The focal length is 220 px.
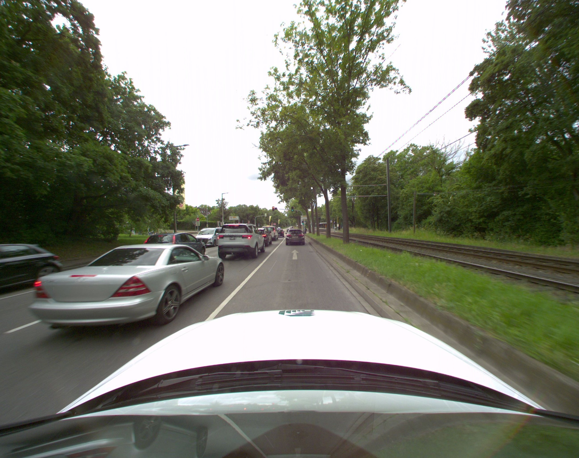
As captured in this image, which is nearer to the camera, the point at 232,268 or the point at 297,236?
the point at 232,268

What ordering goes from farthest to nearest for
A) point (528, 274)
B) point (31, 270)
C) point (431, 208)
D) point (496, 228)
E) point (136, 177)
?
point (431, 208) > point (496, 228) > point (136, 177) > point (31, 270) > point (528, 274)

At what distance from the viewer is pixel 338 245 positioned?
1251 cm

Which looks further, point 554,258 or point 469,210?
point 469,210

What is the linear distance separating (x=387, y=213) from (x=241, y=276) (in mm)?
35394

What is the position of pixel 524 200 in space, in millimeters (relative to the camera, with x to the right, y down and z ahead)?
(16066, -1831, 15069)

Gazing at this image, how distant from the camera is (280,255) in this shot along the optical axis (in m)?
12.1

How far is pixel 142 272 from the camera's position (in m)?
3.12

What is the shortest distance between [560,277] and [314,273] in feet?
22.7

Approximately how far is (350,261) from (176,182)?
739 inches

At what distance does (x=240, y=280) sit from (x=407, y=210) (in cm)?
2854

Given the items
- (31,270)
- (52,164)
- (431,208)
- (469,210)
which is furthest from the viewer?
(431,208)

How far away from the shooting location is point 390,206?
36.8 m

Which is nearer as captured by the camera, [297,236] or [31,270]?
[31,270]

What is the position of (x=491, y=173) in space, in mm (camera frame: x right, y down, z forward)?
(16254, -4377, 17756)

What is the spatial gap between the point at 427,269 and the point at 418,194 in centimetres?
2661

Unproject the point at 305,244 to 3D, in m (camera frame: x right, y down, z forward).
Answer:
(1.11, 1.55, 20.35)

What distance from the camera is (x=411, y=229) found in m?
24.5

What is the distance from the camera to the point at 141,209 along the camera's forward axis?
60.4ft

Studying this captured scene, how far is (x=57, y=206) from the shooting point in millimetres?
20804

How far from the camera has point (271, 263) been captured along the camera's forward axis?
9366mm

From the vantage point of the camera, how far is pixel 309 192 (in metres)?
32.2

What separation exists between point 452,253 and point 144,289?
44.3 ft
